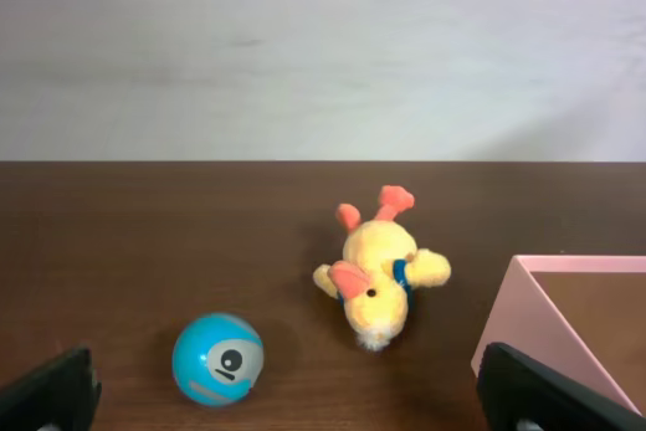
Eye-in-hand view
Suppose each object is pasted where the other one was. Is the yellow plush duck at [372, 280] now to the right or left of the blue ball at [218, 355]?
[A] left [B] right
Answer:
A
If this image were projected onto a thin screen and watched from in front of the screen, would the blue ball at [218, 355] appear to the right or left of the yellow plush duck at [372, 280]?
[A] left [B] right
Answer:
A
